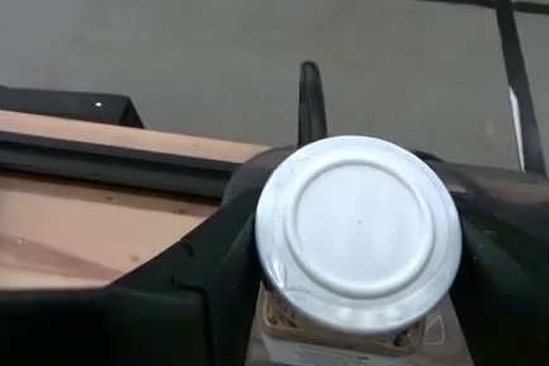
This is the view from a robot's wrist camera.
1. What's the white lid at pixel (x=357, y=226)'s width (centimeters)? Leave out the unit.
4.4
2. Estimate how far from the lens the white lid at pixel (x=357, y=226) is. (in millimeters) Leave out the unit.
87
